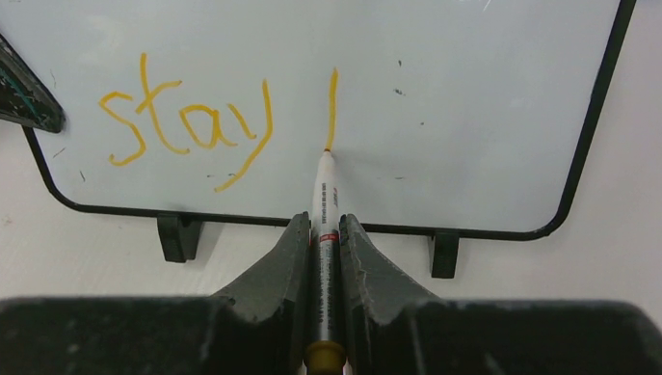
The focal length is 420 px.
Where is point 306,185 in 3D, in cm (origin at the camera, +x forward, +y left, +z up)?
(23.7, 1.4, 0.1)

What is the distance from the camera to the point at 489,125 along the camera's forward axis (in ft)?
0.670

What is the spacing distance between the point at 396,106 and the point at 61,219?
0.233 meters

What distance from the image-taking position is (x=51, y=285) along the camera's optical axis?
0.261m

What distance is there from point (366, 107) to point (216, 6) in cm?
8.7

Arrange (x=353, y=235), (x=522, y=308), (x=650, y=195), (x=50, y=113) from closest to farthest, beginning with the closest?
(x=522, y=308) < (x=353, y=235) < (x=50, y=113) < (x=650, y=195)

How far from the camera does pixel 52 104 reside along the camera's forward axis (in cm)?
22.8

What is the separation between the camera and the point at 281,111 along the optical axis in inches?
8.52

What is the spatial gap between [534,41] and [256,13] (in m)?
0.127

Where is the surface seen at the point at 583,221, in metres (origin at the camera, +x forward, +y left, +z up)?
(0.269, -0.163, -0.022)

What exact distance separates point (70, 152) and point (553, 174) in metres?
0.273

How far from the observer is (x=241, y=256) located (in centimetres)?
26.5

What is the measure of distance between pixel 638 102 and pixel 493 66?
18.7 centimetres

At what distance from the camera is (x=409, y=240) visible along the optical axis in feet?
0.875

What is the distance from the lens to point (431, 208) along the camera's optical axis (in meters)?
0.232

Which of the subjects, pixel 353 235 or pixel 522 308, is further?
pixel 353 235

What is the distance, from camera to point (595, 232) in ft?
0.871

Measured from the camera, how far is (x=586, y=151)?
0.203 metres

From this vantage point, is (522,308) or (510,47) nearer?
(522,308)

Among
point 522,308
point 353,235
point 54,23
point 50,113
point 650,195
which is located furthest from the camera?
point 650,195

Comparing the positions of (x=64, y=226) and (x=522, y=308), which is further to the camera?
(x=64, y=226)

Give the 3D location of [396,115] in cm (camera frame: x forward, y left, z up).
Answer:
(20.9, -3.3, 3.6)

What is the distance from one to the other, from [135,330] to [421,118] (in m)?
0.191
